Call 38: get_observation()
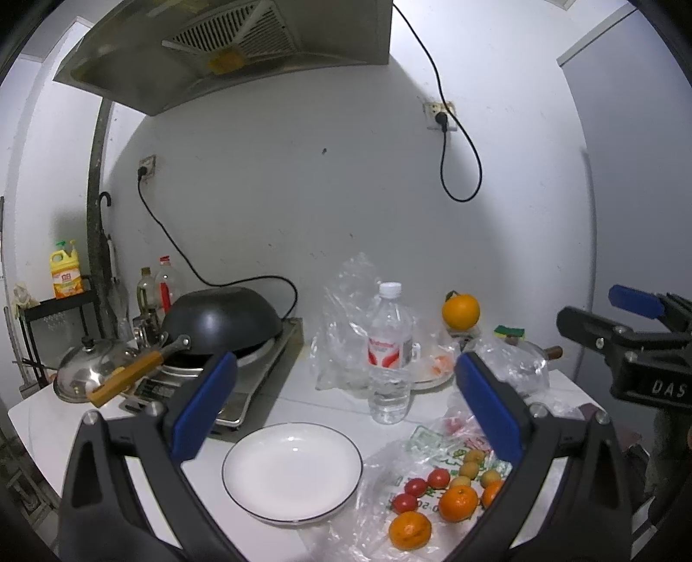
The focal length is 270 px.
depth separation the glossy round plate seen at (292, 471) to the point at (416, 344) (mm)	201
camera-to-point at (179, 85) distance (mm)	587
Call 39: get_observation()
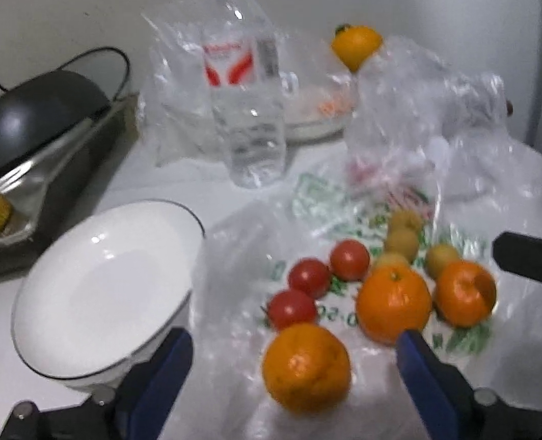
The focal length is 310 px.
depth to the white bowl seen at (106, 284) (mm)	226
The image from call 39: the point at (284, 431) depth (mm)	130
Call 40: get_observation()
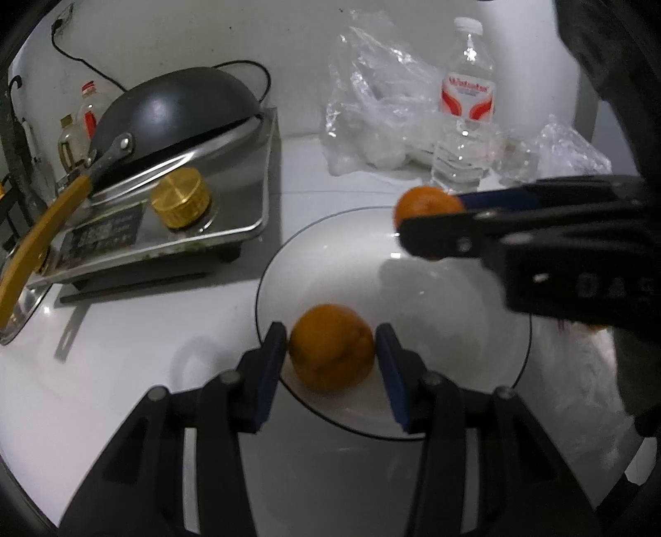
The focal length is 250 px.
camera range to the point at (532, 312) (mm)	41
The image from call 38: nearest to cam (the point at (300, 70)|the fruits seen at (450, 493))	fruits seen at (450, 493)
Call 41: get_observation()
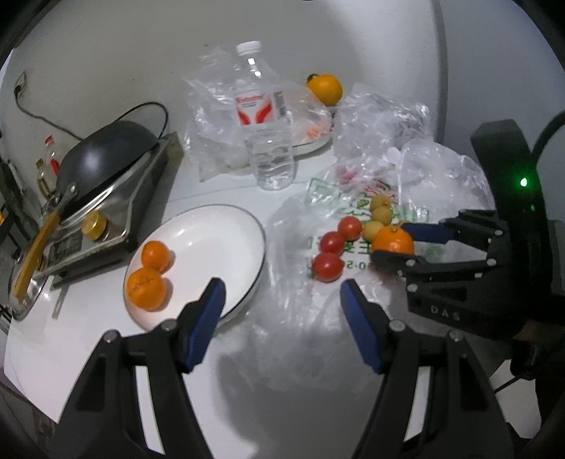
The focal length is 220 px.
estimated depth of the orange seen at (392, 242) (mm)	175
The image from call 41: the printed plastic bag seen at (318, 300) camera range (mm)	187
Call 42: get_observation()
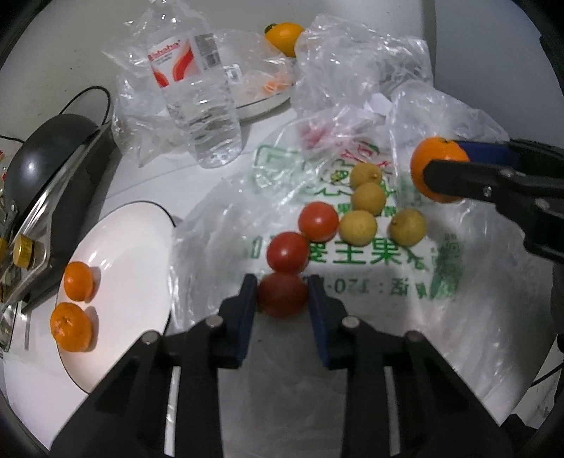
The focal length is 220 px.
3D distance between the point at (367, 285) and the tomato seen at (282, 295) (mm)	56
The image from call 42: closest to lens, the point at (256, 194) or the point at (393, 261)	point at (393, 261)
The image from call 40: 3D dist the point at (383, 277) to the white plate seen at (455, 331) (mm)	65
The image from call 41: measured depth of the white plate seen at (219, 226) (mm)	264
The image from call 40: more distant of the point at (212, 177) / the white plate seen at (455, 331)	point at (212, 177)
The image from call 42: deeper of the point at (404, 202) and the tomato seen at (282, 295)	point at (404, 202)
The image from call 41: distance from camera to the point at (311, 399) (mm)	124
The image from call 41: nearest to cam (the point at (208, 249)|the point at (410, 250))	point at (410, 250)
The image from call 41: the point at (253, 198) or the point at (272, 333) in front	point at (272, 333)
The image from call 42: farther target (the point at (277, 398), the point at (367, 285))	point at (367, 285)
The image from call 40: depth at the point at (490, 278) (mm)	161
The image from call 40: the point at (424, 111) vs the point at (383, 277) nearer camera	point at (383, 277)
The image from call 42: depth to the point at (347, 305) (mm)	120
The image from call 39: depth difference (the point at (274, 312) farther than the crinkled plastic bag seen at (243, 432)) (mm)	39
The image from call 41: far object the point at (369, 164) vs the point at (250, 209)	point at (250, 209)
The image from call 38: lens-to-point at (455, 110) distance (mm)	598
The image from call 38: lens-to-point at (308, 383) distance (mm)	524
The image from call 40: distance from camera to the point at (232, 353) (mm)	154
